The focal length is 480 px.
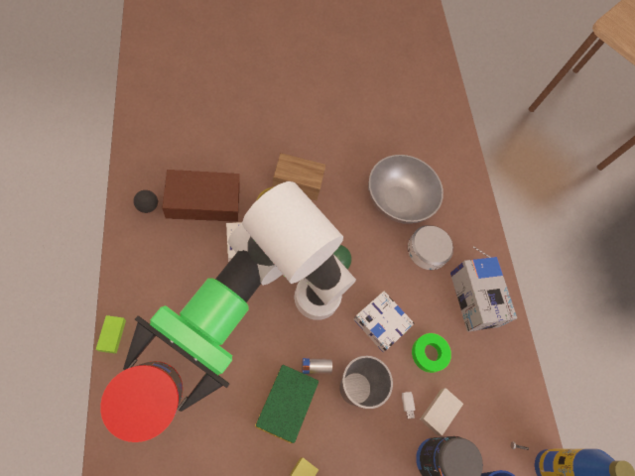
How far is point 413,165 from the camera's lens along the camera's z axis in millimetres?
989

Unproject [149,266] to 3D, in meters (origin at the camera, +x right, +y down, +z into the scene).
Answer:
(-0.301, 0.051, 0.861)

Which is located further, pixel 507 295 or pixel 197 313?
pixel 507 295

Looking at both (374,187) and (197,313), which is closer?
(197,313)

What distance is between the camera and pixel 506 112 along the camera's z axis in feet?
6.833

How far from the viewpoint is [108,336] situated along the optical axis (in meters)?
0.786

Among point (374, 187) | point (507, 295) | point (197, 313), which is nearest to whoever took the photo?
point (197, 313)

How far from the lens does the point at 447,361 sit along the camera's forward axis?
0.850m

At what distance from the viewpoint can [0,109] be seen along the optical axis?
5.668 feet

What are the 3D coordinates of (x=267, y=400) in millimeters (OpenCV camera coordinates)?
(-80, 258, 762)

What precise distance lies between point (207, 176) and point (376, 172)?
1.095ft

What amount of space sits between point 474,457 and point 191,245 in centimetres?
58.7

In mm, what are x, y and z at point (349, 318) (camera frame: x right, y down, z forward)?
(59, 148, 875)

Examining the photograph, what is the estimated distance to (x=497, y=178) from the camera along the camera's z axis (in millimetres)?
1929

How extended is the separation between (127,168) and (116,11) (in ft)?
4.610

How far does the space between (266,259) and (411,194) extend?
0.565 metres

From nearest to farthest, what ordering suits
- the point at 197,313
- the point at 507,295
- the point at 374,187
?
the point at 197,313
the point at 507,295
the point at 374,187

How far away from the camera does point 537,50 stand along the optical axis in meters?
2.274

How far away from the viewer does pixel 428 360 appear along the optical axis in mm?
846

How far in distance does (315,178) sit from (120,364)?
47.3 cm

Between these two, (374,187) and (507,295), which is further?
(374,187)

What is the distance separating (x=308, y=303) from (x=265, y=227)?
44.4 cm

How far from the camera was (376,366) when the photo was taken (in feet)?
2.556
